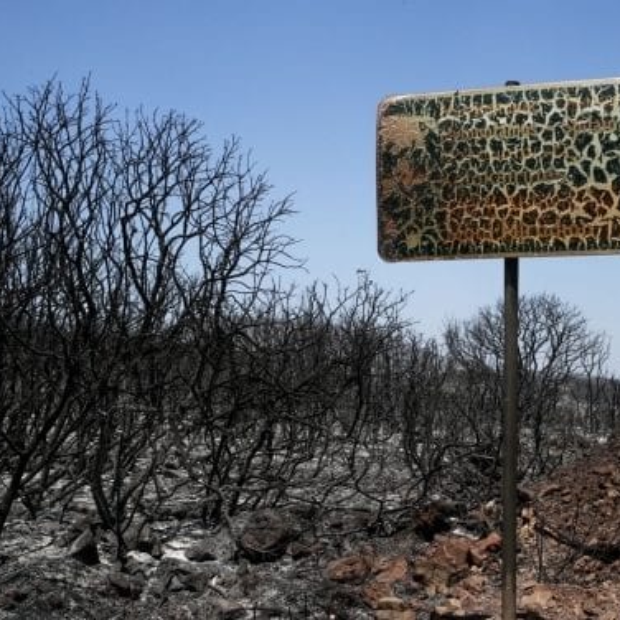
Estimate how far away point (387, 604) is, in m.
5.465
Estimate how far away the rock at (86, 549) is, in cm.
586.3
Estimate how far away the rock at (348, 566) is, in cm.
612.1
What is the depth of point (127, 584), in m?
5.449
